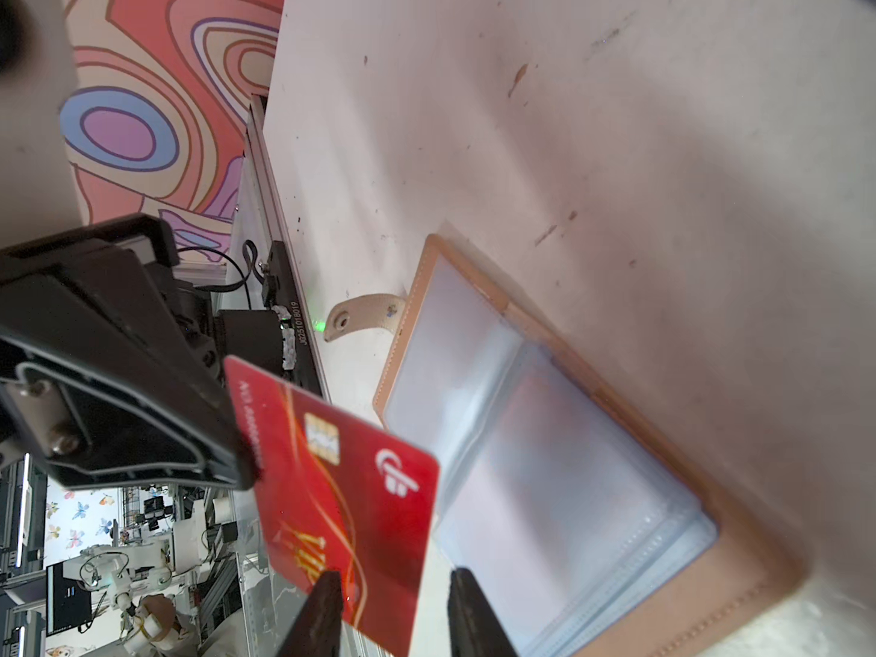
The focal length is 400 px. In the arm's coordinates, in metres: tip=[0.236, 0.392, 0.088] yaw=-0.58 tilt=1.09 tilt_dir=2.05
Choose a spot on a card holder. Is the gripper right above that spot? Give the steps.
Card holder: at (764, 588)
Spot straight below the gripper: (396, 589)
Gap right in the image ≈ 0.047 m
Gap up in the image ≈ 0.002 m
Image right, in the arm's axes = (cos(yaw), sin(yaw)) = (cos(-0.58), sin(-0.58)) = (0.836, -0.548)
Image up, in the arm's axes = (-sin(yaw), cos(yaw)) = (0.548, 0.836)
Move = gap right × image right + gap up × image up = 0.047 × (0.836, -0.548) + 0.002 × (0.548, 0.836) = (0.040, -0.024) m
Goal = tip + move = (0.236, 0.392) + (0.040, -0.024) = (0.276, 0.368) m
Distance to move = √(0.040² + (-0.024)²) = 0.047 m
Lined up (within 0.02 m)? 0.047 ≥ 0.02, so no
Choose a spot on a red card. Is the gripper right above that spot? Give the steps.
Red card: at (339, 494)
Spot straight below the gripper: (396, 589)
Gap right in the image ≈ -0.006 m
Gap up in the image ≈ 0.021 m
Image right, in the arm's axes = (cos(yaw), sin(yaw)) = (cos(-0.58), sin(-0.58)) = (0.836, -0.548)
Image up, in the arm's axes = (-sin(yaw), cos(yaw)) = (0.548, 0.836)
Move = gap right × image right + gap up × image up = -0.006 × (0.836, -0.548) + 0.021 × (0.548, 0.836) = (0.006, 0.021) m
Goal = tip + move = (0.236, 0.392) + (0.006, 0.021) = (0.242, 0.413) m
Distance to move = √(0.006² + 0.021²) = 0.022 m
Lined up (within 0.02 m)? 0.022 ≥ 0.02, so no
